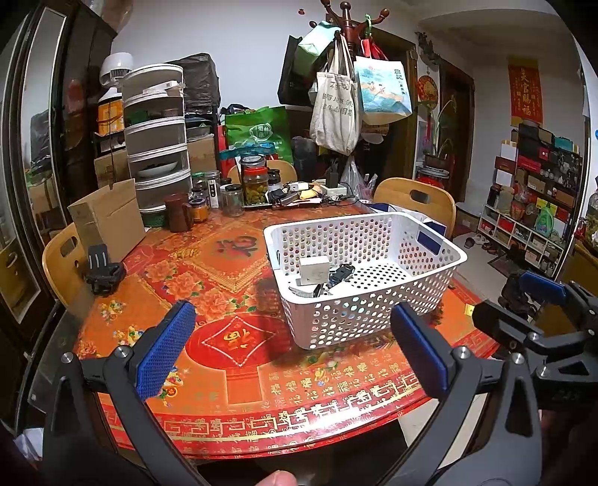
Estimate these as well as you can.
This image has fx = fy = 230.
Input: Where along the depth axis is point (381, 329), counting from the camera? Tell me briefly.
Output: Relative to the camera, point (381, 329) sits at a depth of 328 millimetres.
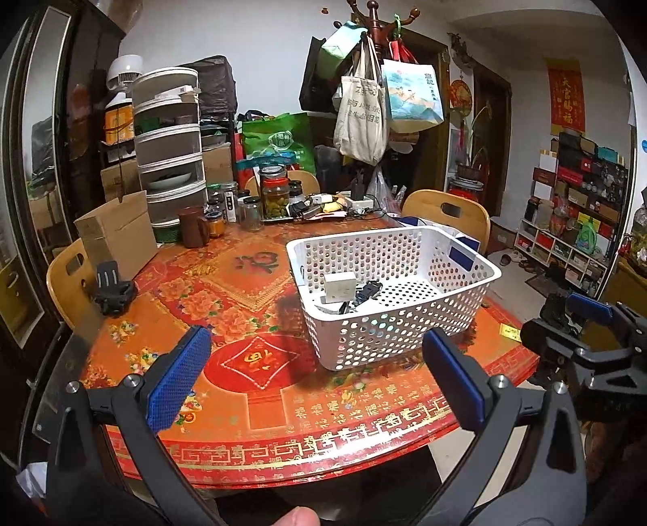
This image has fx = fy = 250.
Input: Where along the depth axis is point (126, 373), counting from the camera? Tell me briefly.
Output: Relative to the camera, point (126, 373) sits at a depth of 290 millimetres.
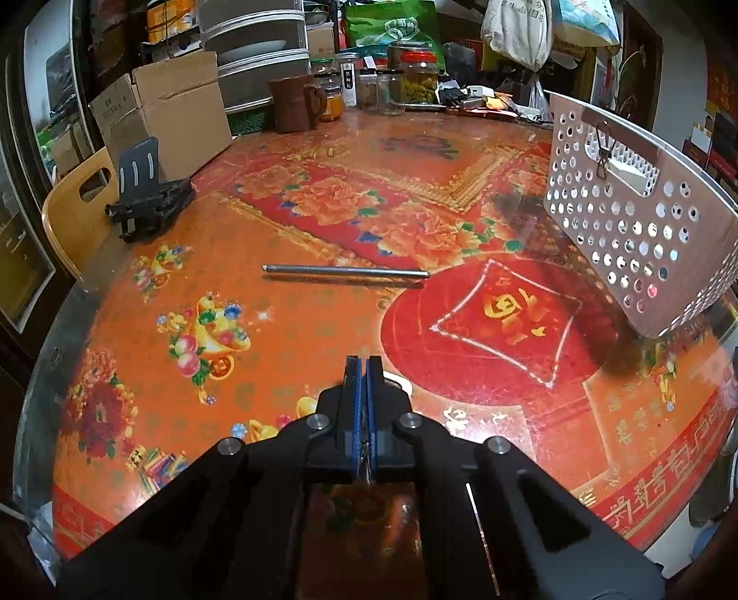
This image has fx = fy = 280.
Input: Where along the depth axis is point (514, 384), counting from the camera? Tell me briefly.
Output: Relative to the camera, point (514, 384) sits at a depth of 134 millimetres.
